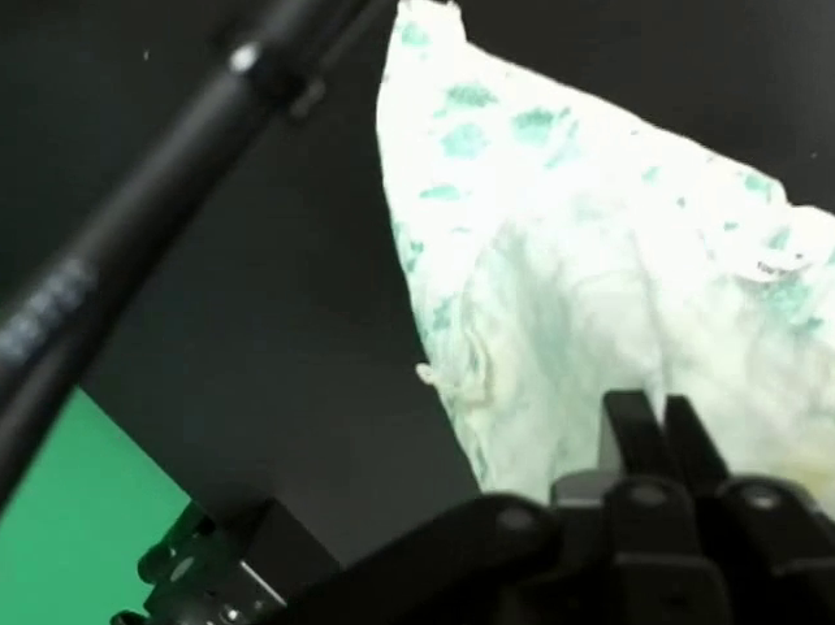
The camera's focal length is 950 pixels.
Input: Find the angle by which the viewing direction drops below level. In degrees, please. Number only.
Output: 54
